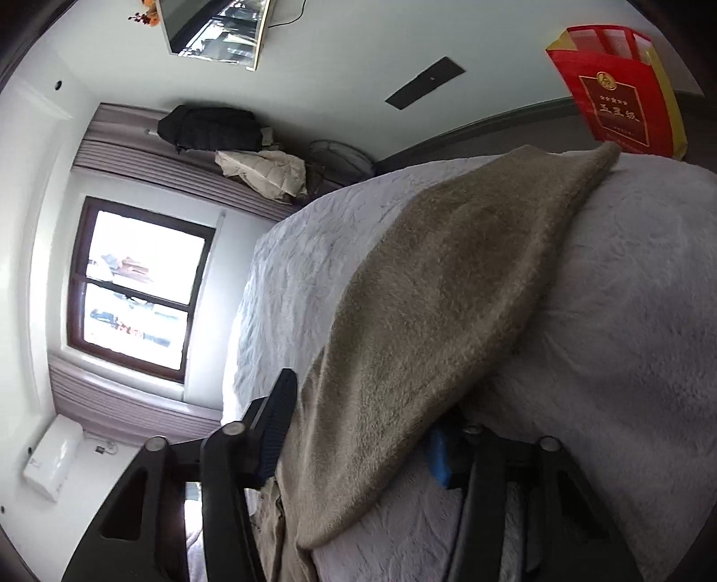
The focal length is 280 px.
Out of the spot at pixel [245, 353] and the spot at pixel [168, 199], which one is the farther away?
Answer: The spot at pixel [168, 199]
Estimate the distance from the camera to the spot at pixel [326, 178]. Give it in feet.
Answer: ~5.8ft
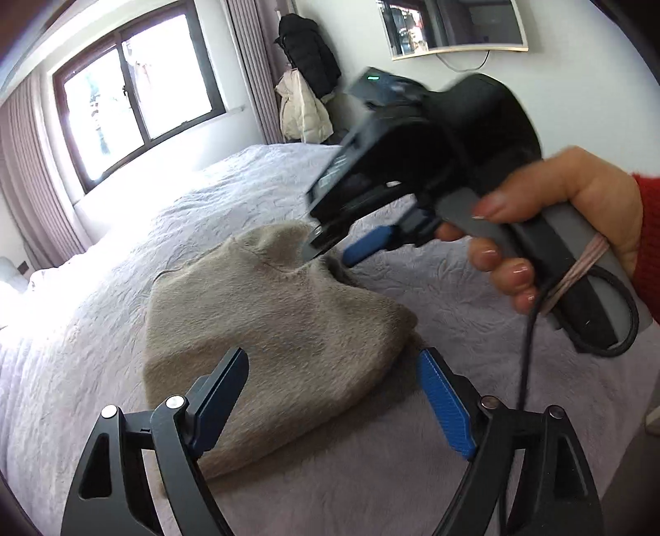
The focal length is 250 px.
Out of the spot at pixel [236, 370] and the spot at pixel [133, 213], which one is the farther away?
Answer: The spot at pixel [133, 213]
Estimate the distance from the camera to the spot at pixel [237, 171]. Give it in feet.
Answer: ~2.8ft
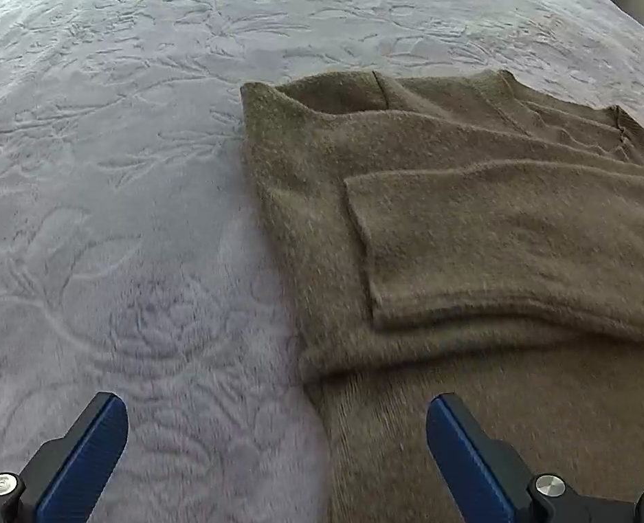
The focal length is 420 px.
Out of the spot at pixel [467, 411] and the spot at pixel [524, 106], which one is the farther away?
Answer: The spot at pixel [524, 106]
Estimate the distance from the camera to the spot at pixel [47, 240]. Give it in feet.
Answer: ~0.5ft
